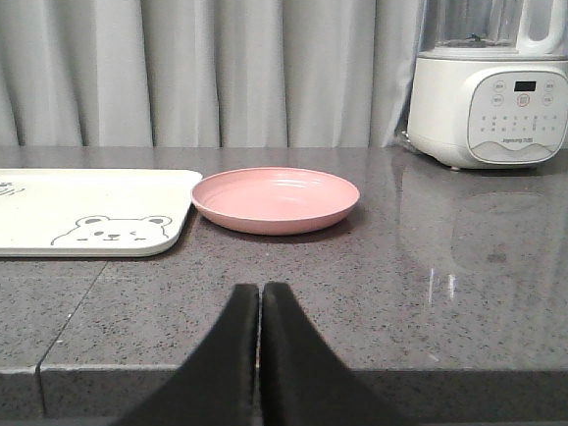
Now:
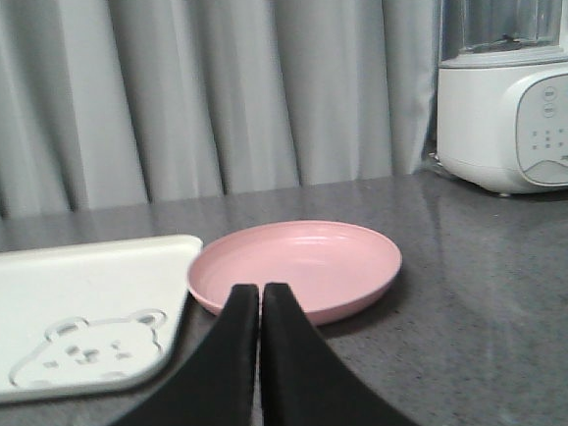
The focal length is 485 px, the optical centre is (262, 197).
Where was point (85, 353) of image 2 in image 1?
[109, 235]
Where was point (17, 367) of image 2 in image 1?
[55, 239]
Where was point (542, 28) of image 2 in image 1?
[504, 32]
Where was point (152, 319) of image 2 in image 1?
[161, 221]
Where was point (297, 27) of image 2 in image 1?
[301, 7]
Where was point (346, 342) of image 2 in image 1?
[308, 246]
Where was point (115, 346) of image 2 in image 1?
[132, 233]
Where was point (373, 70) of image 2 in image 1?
[362, 52]
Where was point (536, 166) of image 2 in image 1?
[481, 145]
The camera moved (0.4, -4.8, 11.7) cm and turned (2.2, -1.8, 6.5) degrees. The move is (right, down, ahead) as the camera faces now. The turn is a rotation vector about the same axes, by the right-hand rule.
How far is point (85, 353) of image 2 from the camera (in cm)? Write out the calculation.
Same point in image 1: (109, 235)
Lens distortion: small
With the camera's turn undone = (109, 235) rotated by (-2.2, 1.8, -6.5) degrees = (131, 269)
Shift in y = 269 - 353 = -84 px
Pixels from centre = 269 - 197 = 72 px
Depth = (focal length · move down - pixels from centre · move ahead) / shift = (485 · (-4.8) - 72 · 11.7) / (-84) = (-2328 - 842.4) / (-84) = -3170.4 / (-84) = 37.7 cm
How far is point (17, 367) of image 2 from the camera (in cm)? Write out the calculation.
Same point in image 1: (55, 239)
Lens distortion: small
With the camera's turn undone = (55, 239) rotated by (-2.2, 1.8, -6.5) degrees = (79, 279)
Shift in y = 279 - 367 = -88 px
Pixels from centre = 279 - 197 = 82 px
Depth = (focal length · move down - pixels from centre · move ahead) / shift = (485 · (-4.8) - 82 · 11.7) / (-88) = (-2328 - 959.4) / (-88) = -3287.4 / (-88) = 37.4 cm
